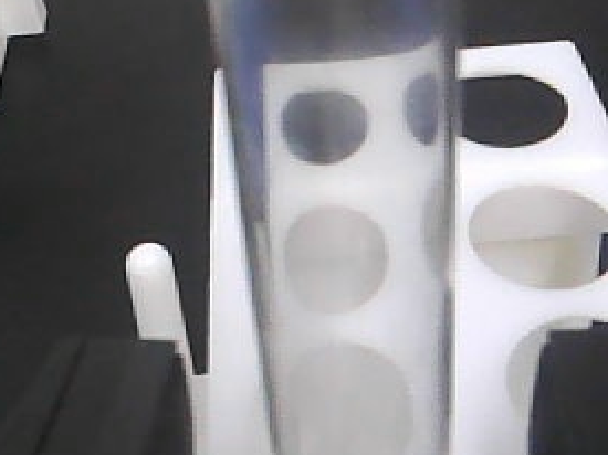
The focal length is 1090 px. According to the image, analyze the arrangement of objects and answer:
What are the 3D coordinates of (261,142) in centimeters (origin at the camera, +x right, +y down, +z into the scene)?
(-0.4, -0.7, 9.5)

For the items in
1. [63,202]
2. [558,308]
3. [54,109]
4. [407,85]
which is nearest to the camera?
[407,85]

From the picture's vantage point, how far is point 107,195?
32.5 cm

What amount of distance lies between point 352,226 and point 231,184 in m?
0.089

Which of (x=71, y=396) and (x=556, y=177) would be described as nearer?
(x=71, y=396)

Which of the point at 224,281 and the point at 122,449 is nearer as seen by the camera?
the point at 122,449

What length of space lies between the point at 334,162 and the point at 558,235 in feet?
0.292

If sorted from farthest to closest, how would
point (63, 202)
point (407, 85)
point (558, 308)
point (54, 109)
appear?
point (54, 109), point (63, 202), point (558, 308), point (407, 85)

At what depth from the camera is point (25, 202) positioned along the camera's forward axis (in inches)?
12.80

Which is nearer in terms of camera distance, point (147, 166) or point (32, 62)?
point (147, 166)

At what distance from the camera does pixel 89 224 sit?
0.317 metres

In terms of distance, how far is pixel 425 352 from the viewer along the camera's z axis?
0.357 ft

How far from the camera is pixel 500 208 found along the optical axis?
0.578 ft

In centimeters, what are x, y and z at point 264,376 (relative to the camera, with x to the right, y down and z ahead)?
(-0.4, 1.5, 11.6)

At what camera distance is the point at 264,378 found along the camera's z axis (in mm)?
118

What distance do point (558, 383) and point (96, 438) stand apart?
42mm

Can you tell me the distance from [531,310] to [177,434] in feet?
0.220

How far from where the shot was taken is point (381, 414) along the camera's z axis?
0.112 metres

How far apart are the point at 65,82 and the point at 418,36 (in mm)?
291

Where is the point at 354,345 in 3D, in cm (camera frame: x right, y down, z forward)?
(0.5, 1.1, 10.8)

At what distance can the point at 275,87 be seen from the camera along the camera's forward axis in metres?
0.091

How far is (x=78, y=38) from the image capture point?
38.2cm

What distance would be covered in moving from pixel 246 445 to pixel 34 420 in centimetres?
5.1
